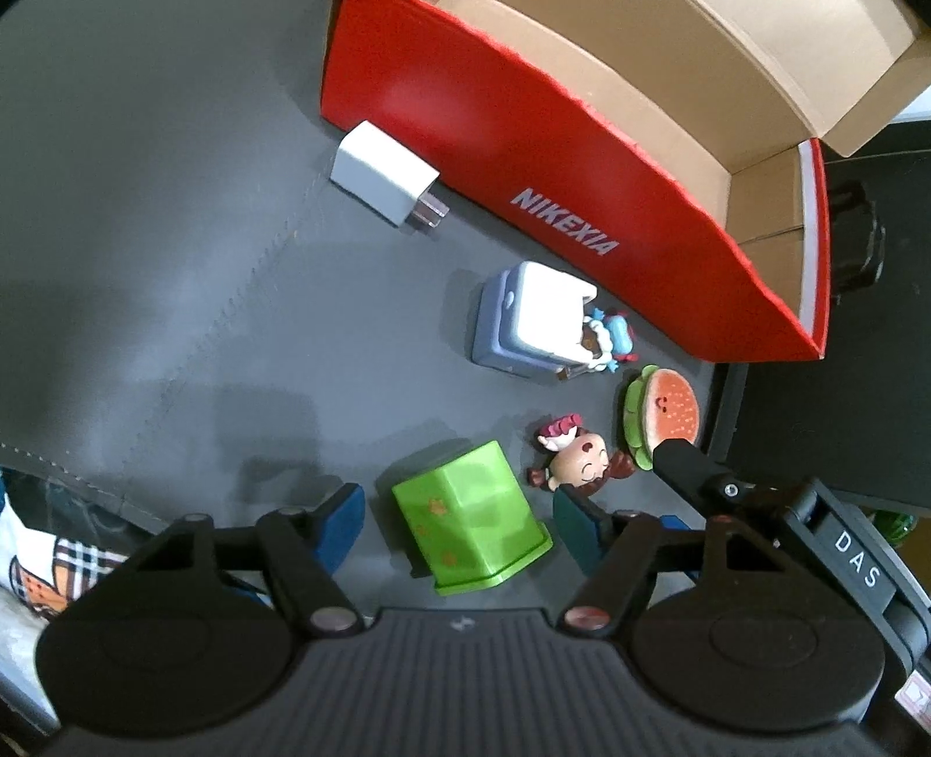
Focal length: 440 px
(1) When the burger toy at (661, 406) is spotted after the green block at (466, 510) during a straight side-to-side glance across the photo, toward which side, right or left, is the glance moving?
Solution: Right.
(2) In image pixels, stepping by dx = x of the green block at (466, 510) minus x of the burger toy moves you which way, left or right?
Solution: Left.
